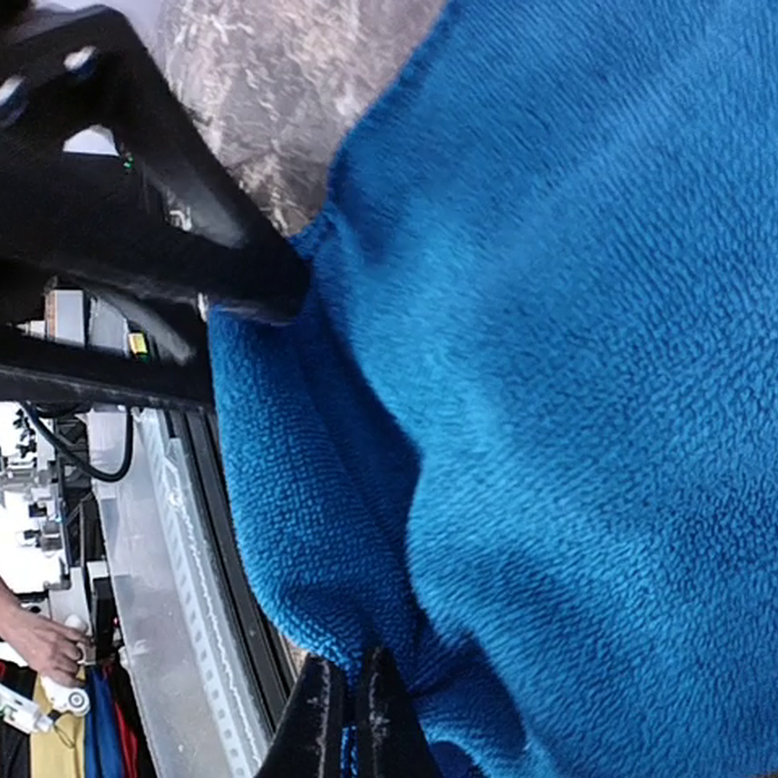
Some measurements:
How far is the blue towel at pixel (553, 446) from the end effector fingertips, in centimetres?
5.7
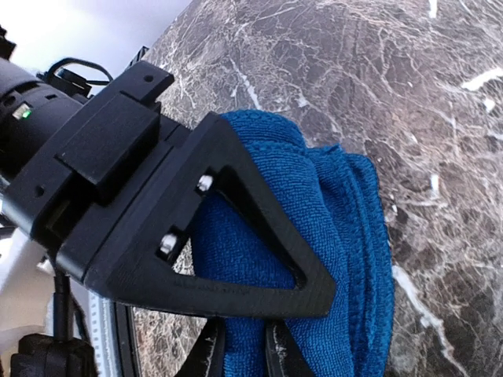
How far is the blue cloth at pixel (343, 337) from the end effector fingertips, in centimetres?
3.8
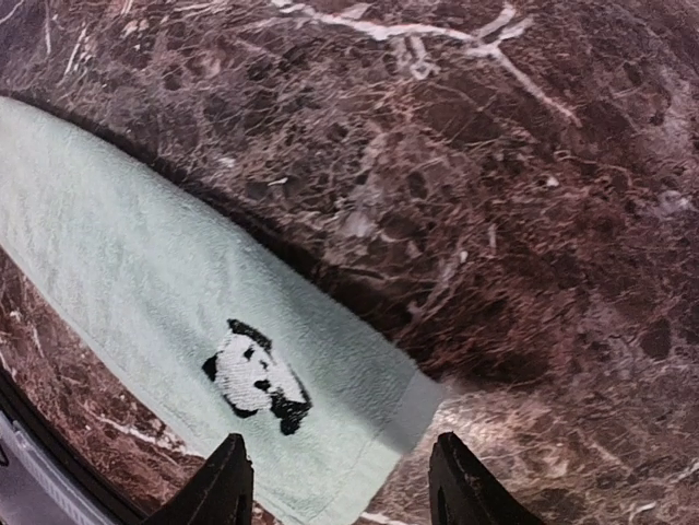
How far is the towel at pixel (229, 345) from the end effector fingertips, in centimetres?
8.4
